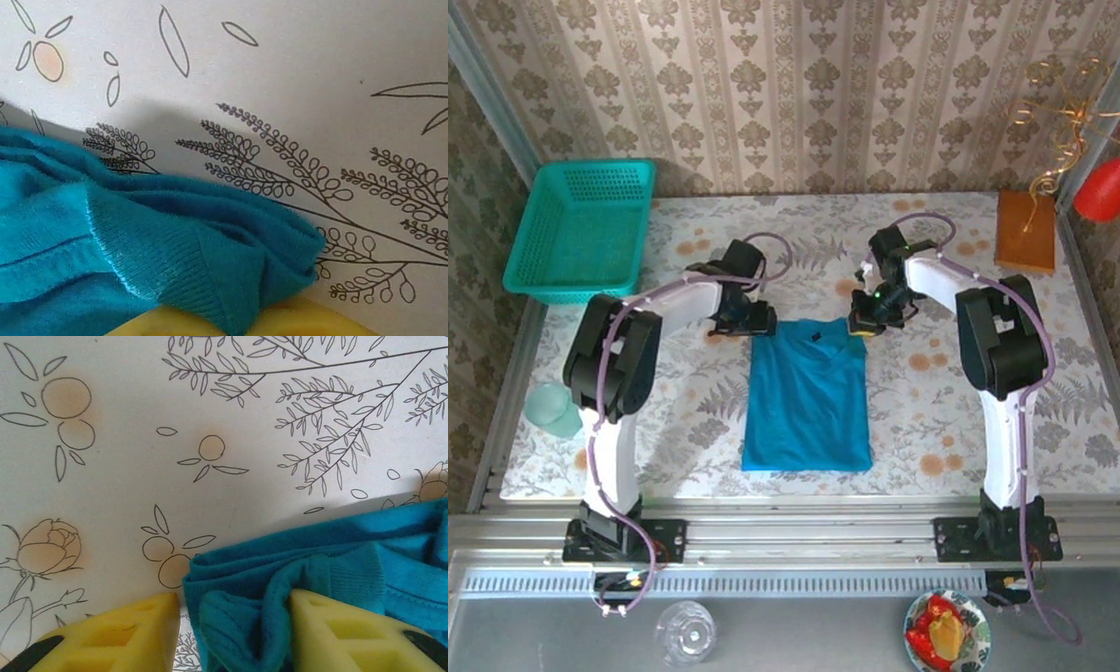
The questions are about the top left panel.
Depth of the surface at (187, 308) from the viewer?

Around 76 mm.

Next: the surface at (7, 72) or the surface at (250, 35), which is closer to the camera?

The surface at (250, 35).

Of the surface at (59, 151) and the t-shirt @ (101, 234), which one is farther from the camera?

The surface at (59, 151).

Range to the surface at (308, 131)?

Around 72 mm.

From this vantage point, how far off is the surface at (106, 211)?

Around 79 mm.

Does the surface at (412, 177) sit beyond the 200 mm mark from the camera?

No.

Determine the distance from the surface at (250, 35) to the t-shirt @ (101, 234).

Around 45 mm.

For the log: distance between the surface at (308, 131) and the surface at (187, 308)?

Around 38 mm.

